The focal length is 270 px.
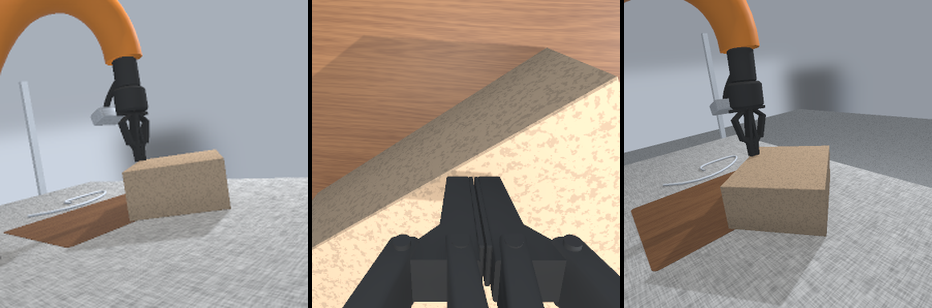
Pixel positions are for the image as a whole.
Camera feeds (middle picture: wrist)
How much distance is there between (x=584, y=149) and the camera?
0.11 metres

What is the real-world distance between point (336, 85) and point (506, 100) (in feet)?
0.39

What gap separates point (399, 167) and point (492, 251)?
0.289ft

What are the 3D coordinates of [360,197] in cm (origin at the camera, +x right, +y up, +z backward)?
(-5.9, -2.4, -14.8)

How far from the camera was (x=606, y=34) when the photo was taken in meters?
0.17

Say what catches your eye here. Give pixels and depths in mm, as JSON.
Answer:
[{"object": "box", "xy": [556, 188], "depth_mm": 115}]

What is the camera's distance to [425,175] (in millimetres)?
122

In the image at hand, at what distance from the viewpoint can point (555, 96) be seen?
10.9 centimetres

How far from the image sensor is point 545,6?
15.8cm

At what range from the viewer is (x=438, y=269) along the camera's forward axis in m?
0.07

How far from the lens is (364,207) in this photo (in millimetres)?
134

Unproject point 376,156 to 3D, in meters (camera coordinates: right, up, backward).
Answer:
(-0.068, -0.001, -0.201)

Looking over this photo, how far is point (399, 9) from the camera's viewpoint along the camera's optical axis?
156 millimetres
